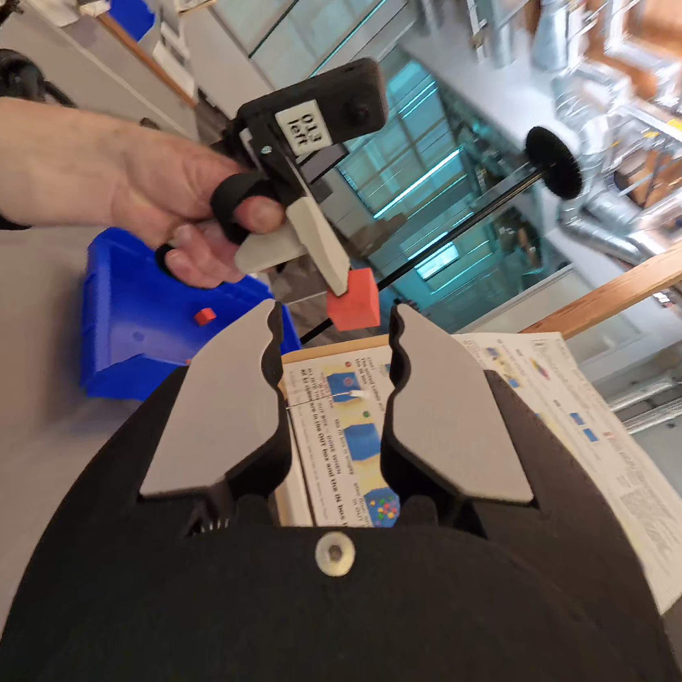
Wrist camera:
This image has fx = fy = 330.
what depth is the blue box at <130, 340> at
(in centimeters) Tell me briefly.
Roughly 41.4 centimeters from the viewpoint.
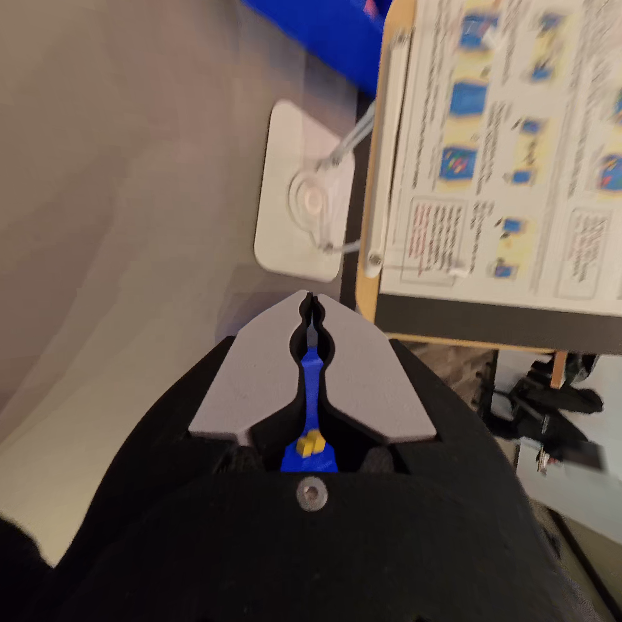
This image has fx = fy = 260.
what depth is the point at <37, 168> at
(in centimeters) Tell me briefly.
Roughly 22.2 centimeters from the viewpoint.
